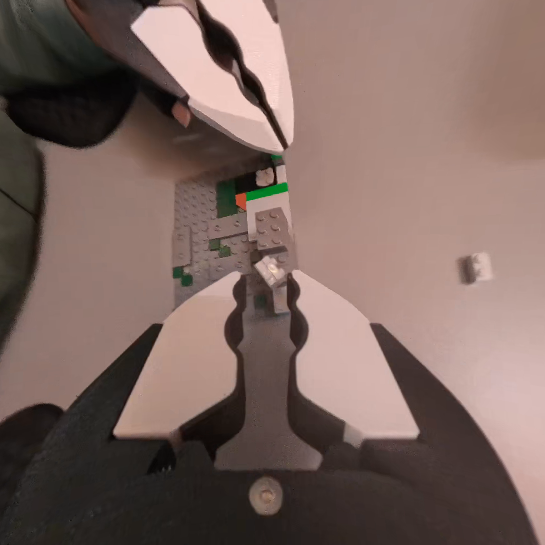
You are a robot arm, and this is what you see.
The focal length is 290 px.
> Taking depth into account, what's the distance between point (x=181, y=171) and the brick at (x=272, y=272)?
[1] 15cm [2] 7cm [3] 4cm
1
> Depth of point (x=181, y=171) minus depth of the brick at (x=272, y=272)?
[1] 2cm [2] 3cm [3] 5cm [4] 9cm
4
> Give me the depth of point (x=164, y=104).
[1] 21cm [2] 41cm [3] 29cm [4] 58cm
1
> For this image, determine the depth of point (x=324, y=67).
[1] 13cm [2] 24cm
2
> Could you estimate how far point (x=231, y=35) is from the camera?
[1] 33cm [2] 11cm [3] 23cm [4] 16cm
4
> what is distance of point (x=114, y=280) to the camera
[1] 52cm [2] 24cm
2
